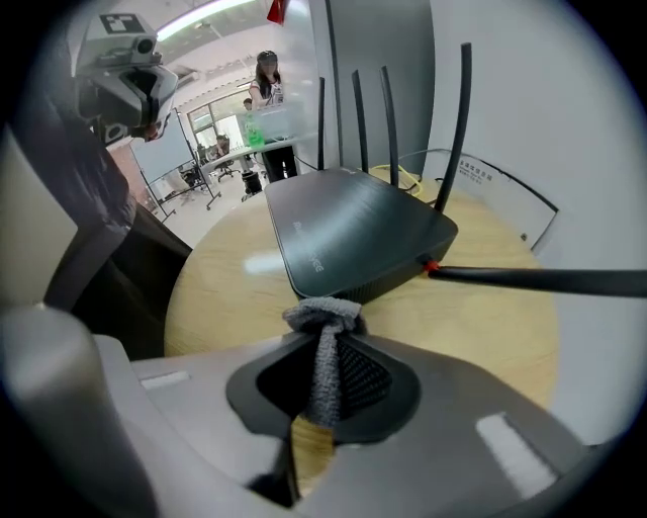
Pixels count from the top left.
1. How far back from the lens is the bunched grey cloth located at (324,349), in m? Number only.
0.095
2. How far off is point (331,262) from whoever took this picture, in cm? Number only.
11.4
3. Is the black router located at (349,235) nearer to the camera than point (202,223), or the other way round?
black router located at (349,235)
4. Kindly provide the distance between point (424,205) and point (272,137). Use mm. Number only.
1097
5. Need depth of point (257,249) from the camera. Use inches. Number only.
7.9
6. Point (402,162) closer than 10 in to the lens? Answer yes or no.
no
